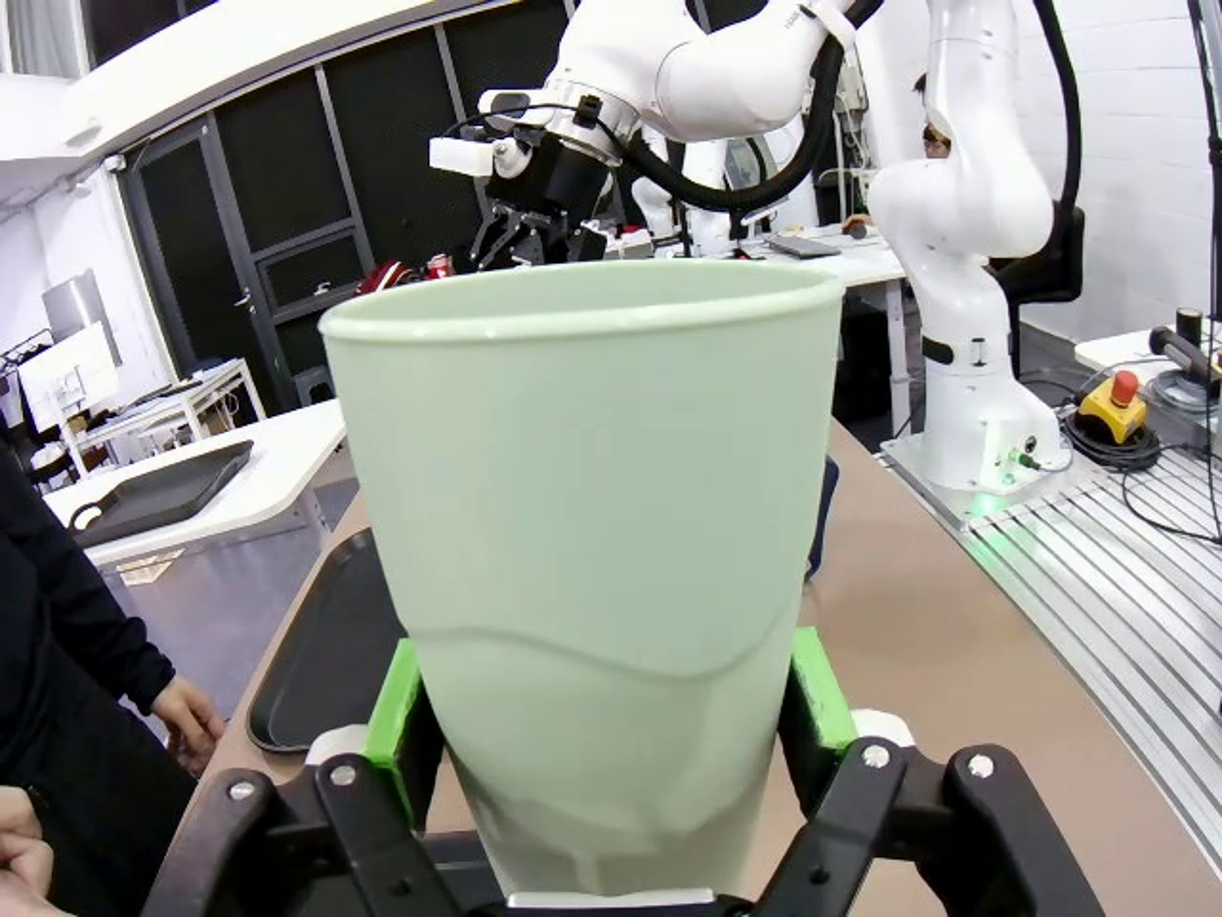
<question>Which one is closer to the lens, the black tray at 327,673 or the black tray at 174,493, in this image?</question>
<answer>The black tray at 327,673</answer>
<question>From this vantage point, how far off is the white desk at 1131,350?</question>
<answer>36.8 in</answer>
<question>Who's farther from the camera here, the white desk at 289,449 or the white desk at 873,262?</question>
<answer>The white desk at 873,262</answer>
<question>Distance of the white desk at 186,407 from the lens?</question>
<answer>125.9 in</answer>
